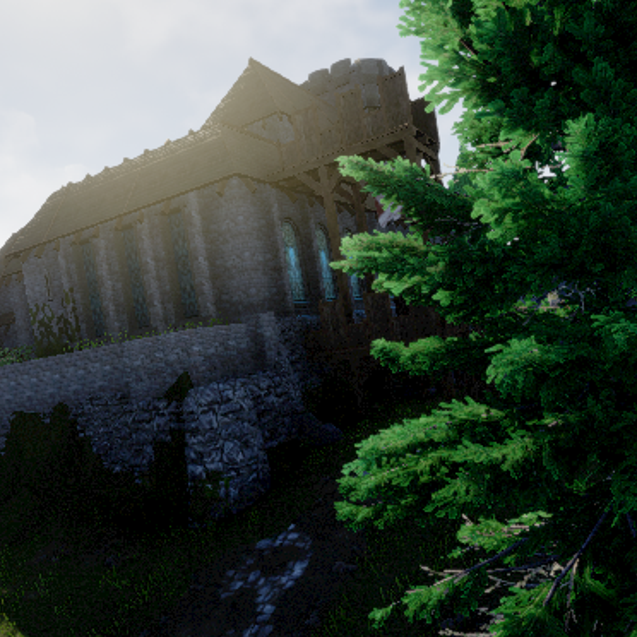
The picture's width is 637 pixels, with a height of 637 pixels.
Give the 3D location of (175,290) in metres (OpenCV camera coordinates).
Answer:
(-6.32, -1.22, 24.71)

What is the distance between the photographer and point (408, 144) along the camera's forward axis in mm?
20958

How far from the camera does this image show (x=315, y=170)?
24531 millimetres

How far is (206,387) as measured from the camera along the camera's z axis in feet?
58.7

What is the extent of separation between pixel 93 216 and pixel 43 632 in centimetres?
1884

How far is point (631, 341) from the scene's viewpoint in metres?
2.79

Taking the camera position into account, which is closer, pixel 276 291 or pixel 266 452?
pixel 266 452

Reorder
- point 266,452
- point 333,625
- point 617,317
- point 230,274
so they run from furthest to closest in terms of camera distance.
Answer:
point 230,274 > point 266,452 > point 333,625 > point 617,317

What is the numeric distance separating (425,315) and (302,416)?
6.09 m

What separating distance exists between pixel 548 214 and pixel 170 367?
17.0 m

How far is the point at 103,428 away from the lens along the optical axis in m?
20.5

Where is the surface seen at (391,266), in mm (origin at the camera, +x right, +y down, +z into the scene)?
(598, -419, 4463)

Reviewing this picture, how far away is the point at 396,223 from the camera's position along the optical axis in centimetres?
3627

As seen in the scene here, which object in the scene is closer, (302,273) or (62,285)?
(302,273)

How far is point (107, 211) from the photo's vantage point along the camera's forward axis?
86.8ft

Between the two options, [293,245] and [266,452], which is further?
[293,245]

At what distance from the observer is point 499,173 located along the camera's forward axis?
306 centimetres

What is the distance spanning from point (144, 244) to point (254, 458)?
12.3m

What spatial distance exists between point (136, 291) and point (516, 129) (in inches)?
947

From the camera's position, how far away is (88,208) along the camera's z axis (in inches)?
1092

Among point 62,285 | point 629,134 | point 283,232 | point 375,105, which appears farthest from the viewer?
point 375,105

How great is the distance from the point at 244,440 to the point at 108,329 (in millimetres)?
12783

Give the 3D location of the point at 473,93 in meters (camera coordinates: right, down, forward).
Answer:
(1.21, -1.75, 4.29)
